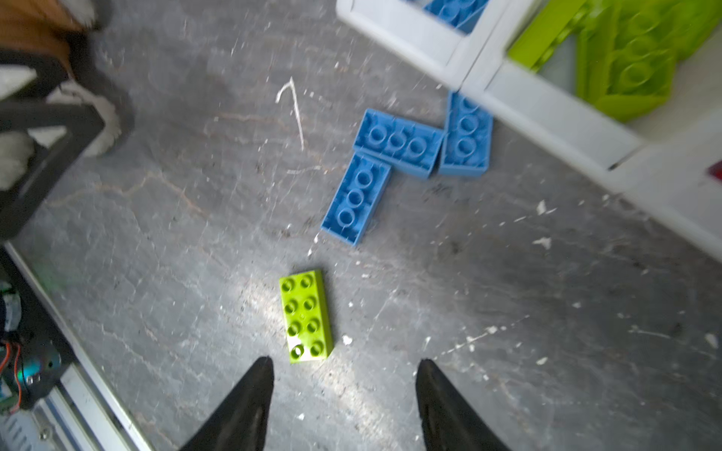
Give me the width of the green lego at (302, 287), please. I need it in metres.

0.034 m

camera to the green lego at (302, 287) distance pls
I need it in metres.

0.199 m

